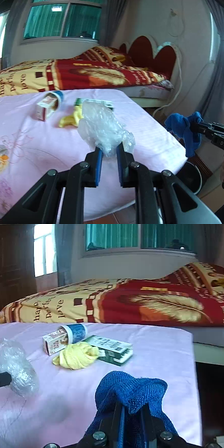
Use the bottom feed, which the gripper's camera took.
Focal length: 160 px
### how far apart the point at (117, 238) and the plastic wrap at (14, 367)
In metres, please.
That's roughly 2.237 m.

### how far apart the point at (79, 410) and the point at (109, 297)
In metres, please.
That's roughly 0.548 m.

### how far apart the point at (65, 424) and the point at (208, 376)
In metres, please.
That's roughly 1.022 m.

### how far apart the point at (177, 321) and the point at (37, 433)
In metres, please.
That's roughly 0.566 m.

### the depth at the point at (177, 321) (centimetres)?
56.3 cm.

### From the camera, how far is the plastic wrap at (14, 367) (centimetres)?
Maybe 18.2 cm.

